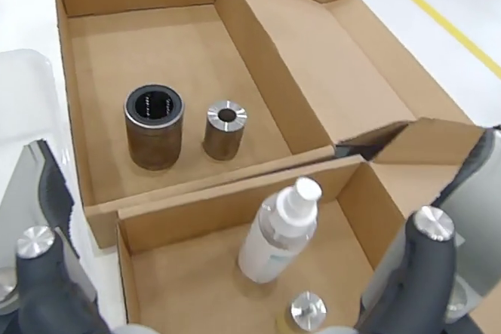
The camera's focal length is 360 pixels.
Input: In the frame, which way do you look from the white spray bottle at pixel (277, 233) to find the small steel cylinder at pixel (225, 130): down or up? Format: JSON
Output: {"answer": "up"}
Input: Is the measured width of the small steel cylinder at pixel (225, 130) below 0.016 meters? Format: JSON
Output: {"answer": false}
